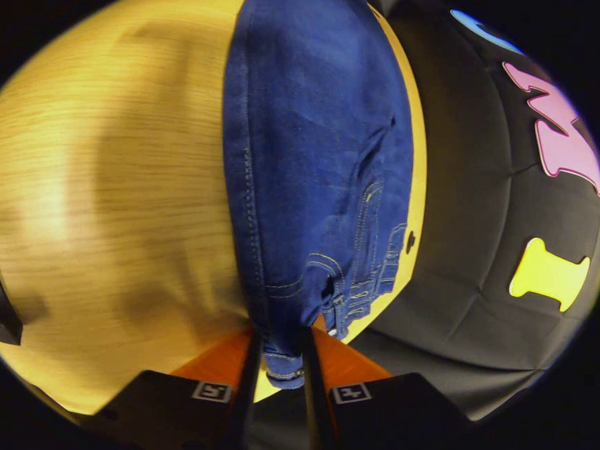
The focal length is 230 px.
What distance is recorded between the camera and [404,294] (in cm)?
55.6

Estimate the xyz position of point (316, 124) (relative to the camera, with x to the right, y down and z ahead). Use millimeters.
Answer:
(12, -69, 120)

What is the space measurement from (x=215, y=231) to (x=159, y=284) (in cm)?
3.9

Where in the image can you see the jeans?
(310, 151)

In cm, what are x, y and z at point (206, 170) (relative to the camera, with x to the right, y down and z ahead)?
(-4.1, -2.8, 8.9)

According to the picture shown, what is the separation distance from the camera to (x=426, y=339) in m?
0.464

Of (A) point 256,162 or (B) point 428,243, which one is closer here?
(A) point 256,162

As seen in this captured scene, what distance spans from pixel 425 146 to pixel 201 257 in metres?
0.581

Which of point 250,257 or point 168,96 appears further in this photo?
point 250,257

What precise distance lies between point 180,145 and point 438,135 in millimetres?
592

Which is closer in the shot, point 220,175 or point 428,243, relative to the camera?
point 220,175

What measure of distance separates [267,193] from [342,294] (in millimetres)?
121

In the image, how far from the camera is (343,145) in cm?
14.5

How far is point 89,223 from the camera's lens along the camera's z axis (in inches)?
2.10

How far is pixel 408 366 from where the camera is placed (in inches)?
17.34

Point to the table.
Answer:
(111, 185)

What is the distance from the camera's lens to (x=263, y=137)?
0.094 meters

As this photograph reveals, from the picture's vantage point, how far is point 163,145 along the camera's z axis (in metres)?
0.071

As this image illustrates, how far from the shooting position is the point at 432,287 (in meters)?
0.479
